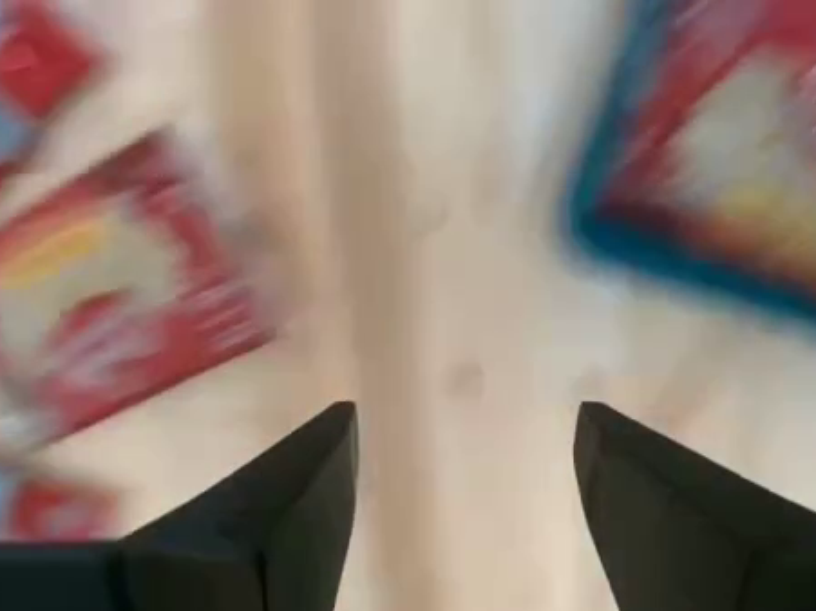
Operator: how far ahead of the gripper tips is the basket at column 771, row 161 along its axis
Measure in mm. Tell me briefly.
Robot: 148 mm ahead.
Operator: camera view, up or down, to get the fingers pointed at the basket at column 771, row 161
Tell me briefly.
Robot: Up from the camera's view.
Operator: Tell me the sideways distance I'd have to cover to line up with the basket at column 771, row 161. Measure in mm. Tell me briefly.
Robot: 136 mm to the right, roughly.
